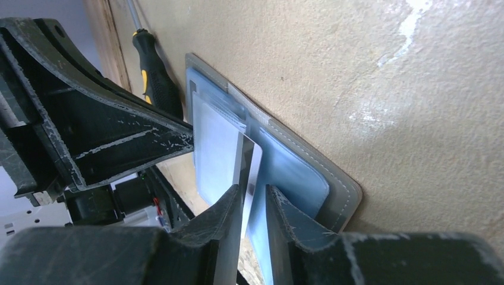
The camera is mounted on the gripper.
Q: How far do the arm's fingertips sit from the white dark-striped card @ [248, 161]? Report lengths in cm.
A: 1.8 cm away.
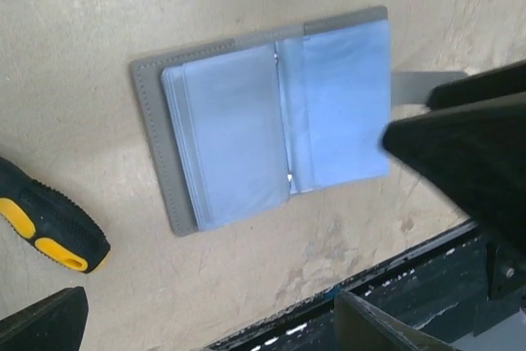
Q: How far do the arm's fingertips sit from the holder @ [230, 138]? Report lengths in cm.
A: 11.6 cm away.
